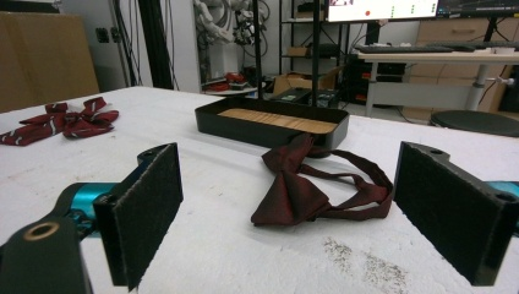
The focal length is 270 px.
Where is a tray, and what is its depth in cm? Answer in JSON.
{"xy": [282, 118], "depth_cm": 39.6}
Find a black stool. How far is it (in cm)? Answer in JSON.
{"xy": [468, 120], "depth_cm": 103.6}
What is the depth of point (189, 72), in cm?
252.3
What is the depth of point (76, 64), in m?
1.740
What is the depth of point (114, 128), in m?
0.404
